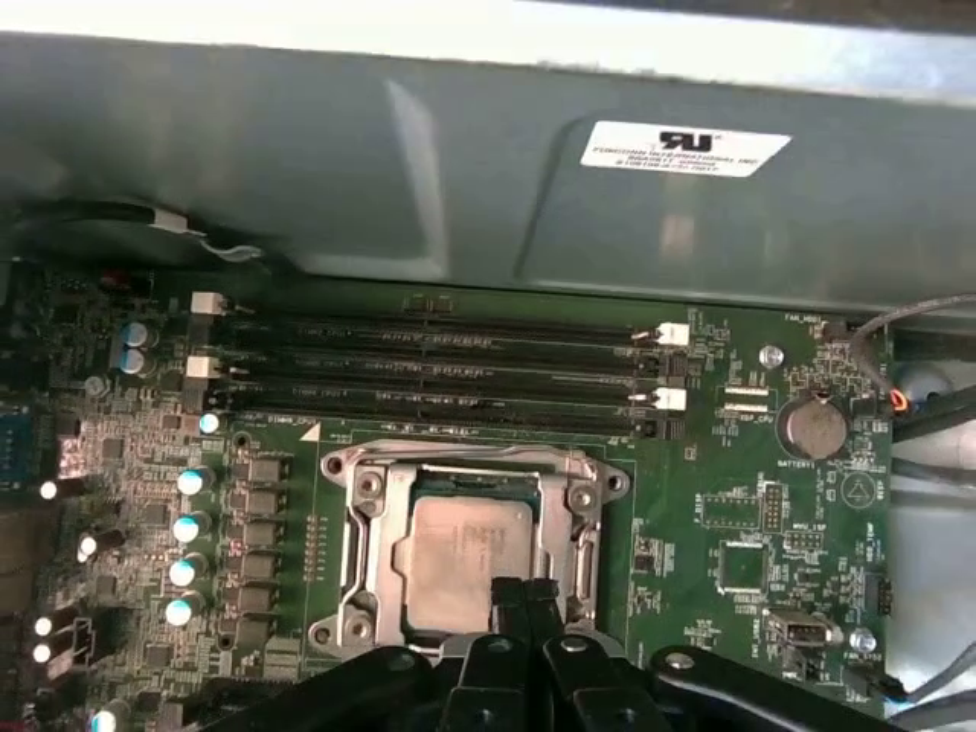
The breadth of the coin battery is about 2.2 cm.
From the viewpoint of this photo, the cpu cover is 19.5 cm away.
